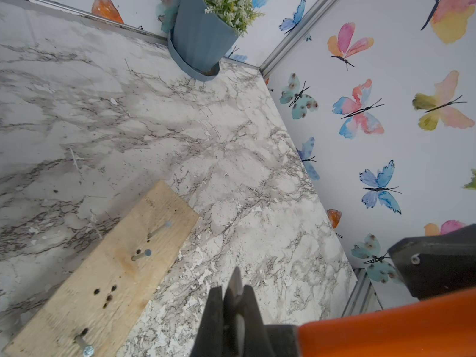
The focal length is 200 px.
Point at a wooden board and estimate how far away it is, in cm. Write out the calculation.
Pixel: (75, 310)
Edges: (81, 264), (138, 317)
Size in pixels = sqrt((138 - 81)^2 + (317 - 264)^2) = 78 px
Actual size: about 8.0 cm
Distance = focal length * actual size / size in pixels = 200 * 8.0 / 78 = 20.5 cm
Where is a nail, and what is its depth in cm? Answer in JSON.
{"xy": [146, 253], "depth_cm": 23.8}
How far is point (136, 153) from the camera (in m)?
0.32
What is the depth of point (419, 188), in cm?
51.4
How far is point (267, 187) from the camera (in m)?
0.50
